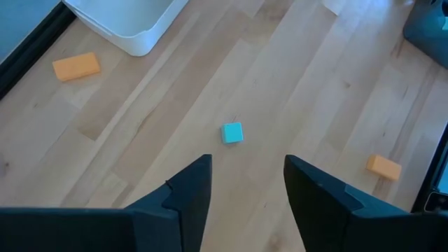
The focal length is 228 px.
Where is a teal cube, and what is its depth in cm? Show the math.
Location: (232, 131)
Opposite edges: (221, 134), (242, 132)
Span in pixels = sqrt((242 - 221)^2 + (134 - 132)^2) = 21 px
True span ≈ 3.5 cm
Distance = focal length * true span / span in pixels = 228 * 3.5 / 21 = 38.0 cm
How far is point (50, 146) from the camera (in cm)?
34.7
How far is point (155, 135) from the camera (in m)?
0.378
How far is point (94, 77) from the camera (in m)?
0.373
